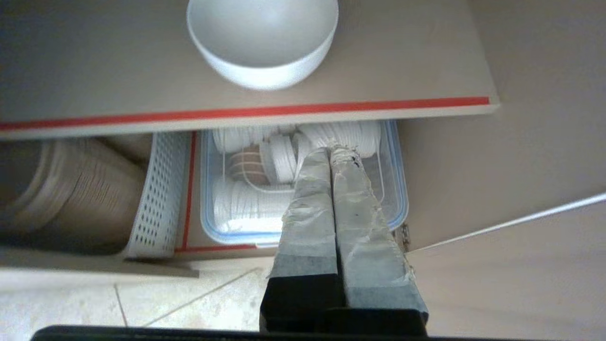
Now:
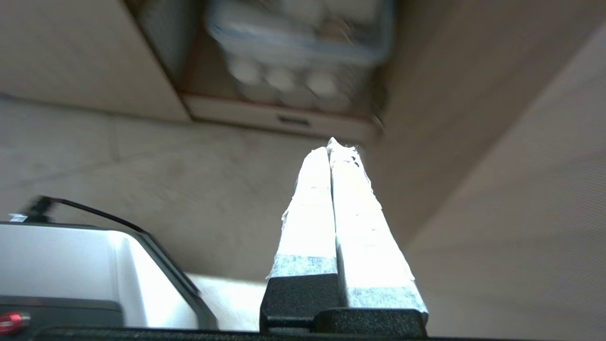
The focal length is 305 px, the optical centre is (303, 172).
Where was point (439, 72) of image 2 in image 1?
[479, 277]
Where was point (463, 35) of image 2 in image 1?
[508, 264]
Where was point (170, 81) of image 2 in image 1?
[172, 273]
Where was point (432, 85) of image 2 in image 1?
[472, 284]
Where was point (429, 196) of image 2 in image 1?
out of view
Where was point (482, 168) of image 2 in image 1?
out of view
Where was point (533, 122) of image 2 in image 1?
out of view
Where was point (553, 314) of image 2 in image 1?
out of view
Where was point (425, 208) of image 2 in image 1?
out of view
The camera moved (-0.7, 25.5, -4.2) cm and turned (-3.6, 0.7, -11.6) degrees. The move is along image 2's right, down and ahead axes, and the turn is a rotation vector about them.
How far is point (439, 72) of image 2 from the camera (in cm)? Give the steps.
Same point in image 1: (479, 277)
Lens distortion: small
Corrected for the turn = (479, 277) rotated by (3.6, -0.7, 11.6) degrees = (448, 287)
Parallax in y = 287 − 72 = 215 px
Pixels from centre = 287 − 172 = 115 px
Depth = (focal length × move down − pixels from centre × move ahead) / parallax = (305 × 25.5 − 115 × (-4.2)) / 215 = (7777.5 − (-483)) / 215 = 8260.5 / 215 = 38.4 cm
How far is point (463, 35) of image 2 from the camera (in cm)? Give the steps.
Same point in image 1: (508, 264)
Lens distortion: small
Corrected for the turn = (508, 264) rotated by (3.6, -0.7, 11.6) degrees = (478, 281)
Parallax in y = 281 − 35 = 246 px
Pixels from centre = 281 − 172 = 109 px
Depth = (focal length × move down − pixels from centre × move ahead) / parallax = (305 × 25.5 − 109 × (-4.2)) / 246 = (7777.5 − (-457.8)) / 246 = 8235.3 / 246 = 33.5 cm
